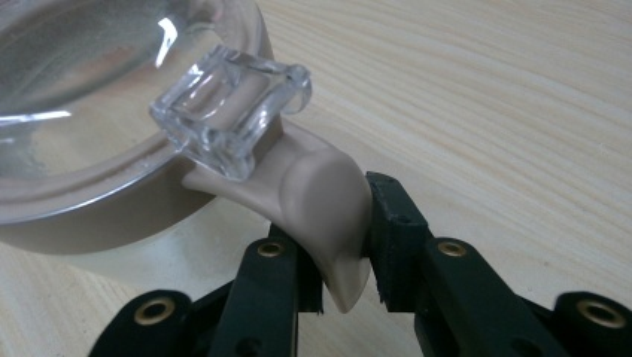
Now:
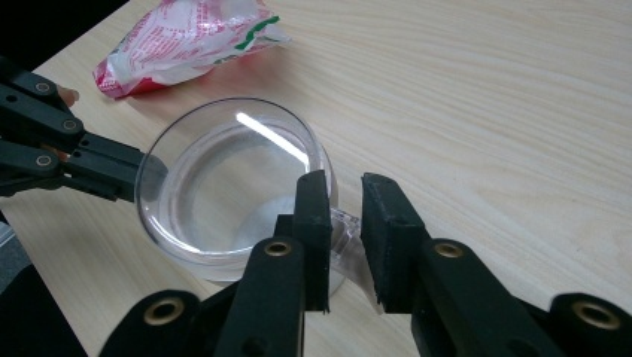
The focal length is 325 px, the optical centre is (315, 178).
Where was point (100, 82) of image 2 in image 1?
out of view
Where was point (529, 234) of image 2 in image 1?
hidden
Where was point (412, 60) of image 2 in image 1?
[347, 41]
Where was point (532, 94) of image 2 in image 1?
[500, 100]
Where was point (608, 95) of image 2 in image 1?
[601, 111]
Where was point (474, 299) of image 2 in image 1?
on the gripper
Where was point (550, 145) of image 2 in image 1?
[519, 174]
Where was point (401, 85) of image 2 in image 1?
[326, 72]
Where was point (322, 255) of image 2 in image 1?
on the gripper
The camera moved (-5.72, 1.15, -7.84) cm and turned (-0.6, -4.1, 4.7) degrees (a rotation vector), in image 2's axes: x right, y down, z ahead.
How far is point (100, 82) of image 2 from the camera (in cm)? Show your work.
Match in image 1: out of view, so can't triangulate
Estimated depth ≈ 32.5 cm
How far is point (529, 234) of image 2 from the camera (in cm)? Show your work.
Match in image 1: hidden, so can't triangulate
Estimated depth ≈ 19.5 cm
